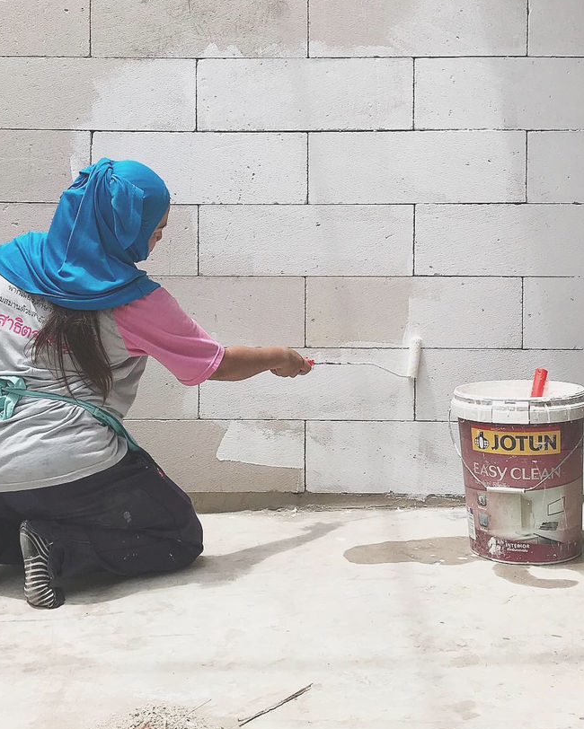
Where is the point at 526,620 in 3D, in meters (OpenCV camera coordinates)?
(0.57, 0.62, 2.54)

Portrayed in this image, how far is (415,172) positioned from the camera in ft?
11.2

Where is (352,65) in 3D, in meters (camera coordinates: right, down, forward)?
(0.21, -1.02, 3.37)

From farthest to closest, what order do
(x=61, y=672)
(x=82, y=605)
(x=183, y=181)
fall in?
(x=183, y=181)
(x=82, y=605)
(x=61, y=672)

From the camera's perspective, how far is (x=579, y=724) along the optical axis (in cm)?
200

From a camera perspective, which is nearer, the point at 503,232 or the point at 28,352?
the point at 28,352

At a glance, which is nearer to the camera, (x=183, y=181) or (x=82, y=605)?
(x=82, y=605)

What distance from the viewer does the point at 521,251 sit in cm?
345

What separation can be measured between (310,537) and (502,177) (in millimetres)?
1370

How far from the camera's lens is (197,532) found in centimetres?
296

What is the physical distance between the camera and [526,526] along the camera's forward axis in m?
2.92

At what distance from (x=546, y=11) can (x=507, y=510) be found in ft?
5.53

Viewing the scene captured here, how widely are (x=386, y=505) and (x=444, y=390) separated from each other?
45 cm

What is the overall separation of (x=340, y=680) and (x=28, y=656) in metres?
0.71

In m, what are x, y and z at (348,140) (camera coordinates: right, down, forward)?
(0.19, -0.77, 3.40)

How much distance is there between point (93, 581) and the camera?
288 cm

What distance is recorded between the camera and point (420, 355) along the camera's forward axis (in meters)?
3.49

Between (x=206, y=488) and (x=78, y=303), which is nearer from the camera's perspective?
(x=78, y=303)

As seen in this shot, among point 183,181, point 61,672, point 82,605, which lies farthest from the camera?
point 183,181

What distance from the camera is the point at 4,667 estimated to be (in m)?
2.28

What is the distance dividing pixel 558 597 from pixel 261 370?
98 cm

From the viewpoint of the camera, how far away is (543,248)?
3449mm

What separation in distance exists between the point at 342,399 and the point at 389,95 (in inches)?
41.6
